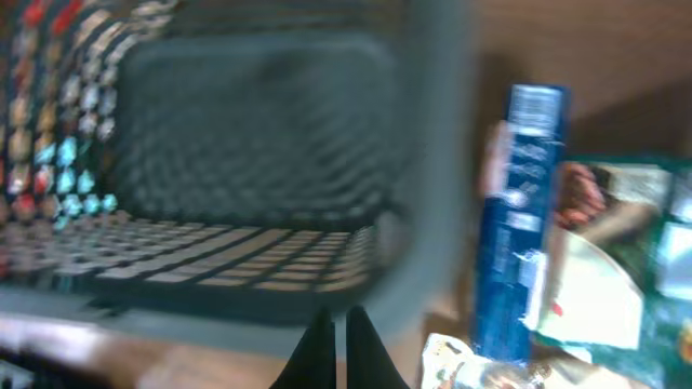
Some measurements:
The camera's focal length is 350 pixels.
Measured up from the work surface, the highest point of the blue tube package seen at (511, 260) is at 0.074 m.
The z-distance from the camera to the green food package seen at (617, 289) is 0.307 m.
